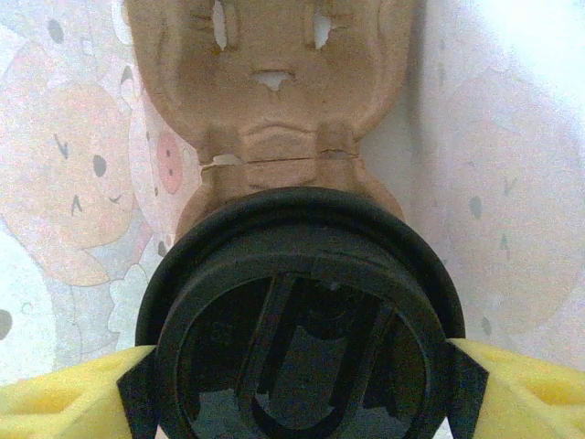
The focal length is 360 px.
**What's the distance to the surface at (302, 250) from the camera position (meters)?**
0.080

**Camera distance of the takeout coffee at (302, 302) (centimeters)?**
8.3

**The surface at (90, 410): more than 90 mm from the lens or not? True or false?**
false

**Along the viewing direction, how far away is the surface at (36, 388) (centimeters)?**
7.0

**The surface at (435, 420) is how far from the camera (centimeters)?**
8.9

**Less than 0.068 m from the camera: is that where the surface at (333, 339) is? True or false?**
false

